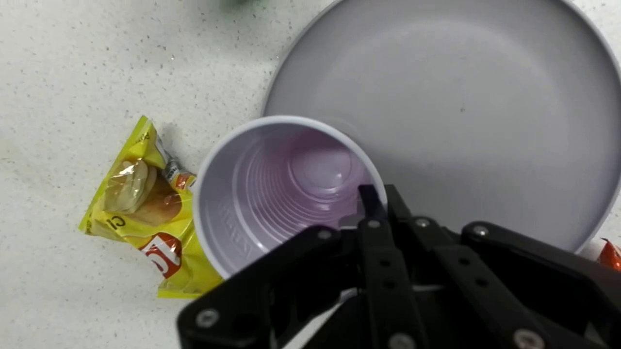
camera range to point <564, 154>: 26.2 cm
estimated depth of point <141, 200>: 26.6 cm
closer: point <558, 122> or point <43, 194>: Point <558, 122>
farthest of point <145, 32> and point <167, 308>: Point <167, 308>
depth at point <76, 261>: 35.8 cm
